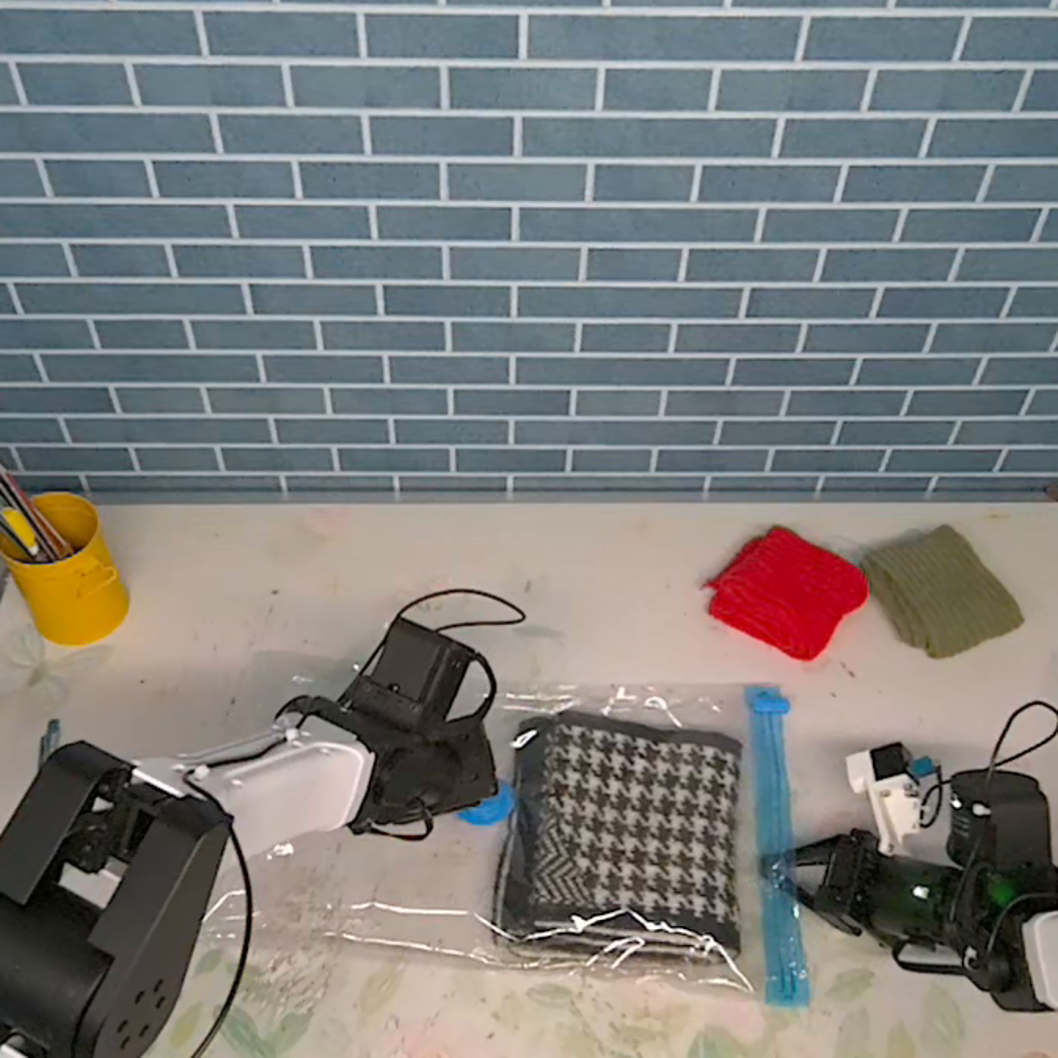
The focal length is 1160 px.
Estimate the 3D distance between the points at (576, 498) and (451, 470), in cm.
14.2
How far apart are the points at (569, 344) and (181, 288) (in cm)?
36.6
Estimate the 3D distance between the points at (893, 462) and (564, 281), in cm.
43.0
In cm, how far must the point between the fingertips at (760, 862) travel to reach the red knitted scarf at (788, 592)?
28.5
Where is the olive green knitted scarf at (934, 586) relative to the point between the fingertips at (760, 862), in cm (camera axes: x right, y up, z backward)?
20.4, 22.5, -17.0
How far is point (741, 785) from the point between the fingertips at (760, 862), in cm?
7.3
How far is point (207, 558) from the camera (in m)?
1.187
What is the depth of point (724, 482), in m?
1.263
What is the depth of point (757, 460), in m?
1.245
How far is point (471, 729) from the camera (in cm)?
87.8
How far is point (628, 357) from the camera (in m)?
1.133
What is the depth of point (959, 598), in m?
1.096
